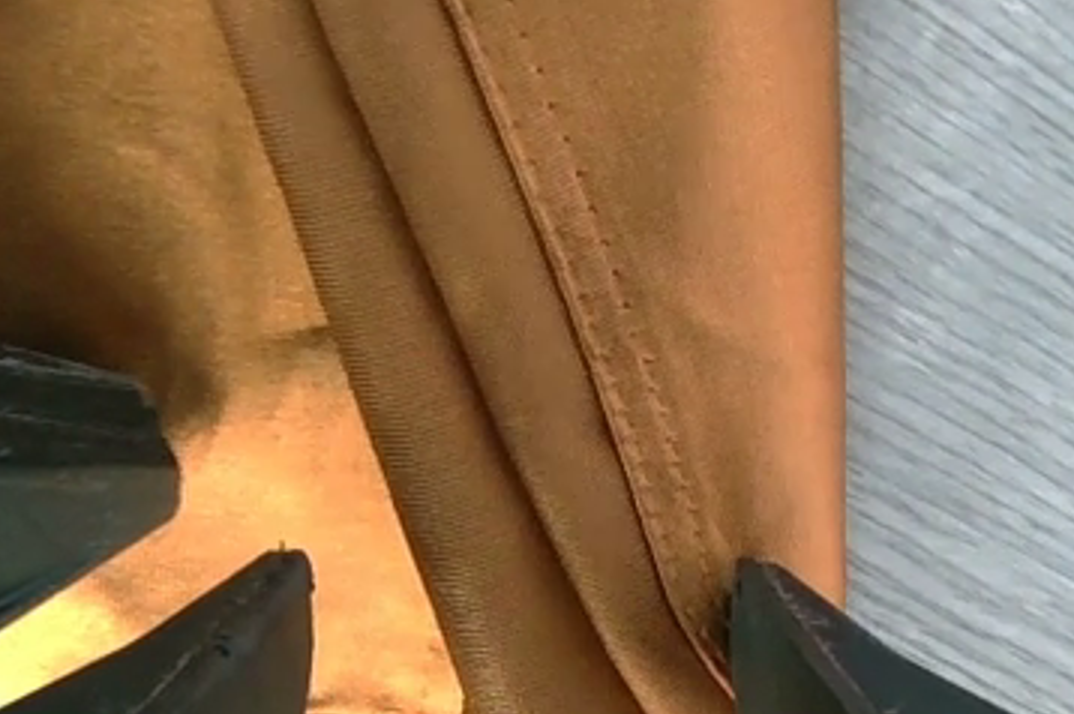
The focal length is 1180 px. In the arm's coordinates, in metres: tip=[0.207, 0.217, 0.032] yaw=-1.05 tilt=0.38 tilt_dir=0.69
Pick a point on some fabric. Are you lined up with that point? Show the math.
Fabric: at (349, 85)
Spot straight below the gripper: (516, 587)
Offset right in the picture ≈ -0.017 m
Offset up in the picture ≈ 0.061 m
Picture right, in the arm's axes = (cos(yaw), sin(yaw)) = (cos(-1.05), sin(-1.05)) = (0.498, -0.867)
Picture up, in the arm's axes = (-sin(yaw), cos(yaw)) = (0.867, 0.498)
Move = offset right * picture right + offset up * picture up = -0.017 * (0.498, -0.867) + 0.061 * (0.867, 0.498) = (0.044, 0.045) m
New position = tip + move = (0.207, 0.217) + (0.044, 0.045) = (0.251, 0.262) m
Length of the move = sqrt(0.044^2 + 0.045^2) = 0.063 m
Lined up (within 0.02 m)? 0.063 >= 0.02, so no
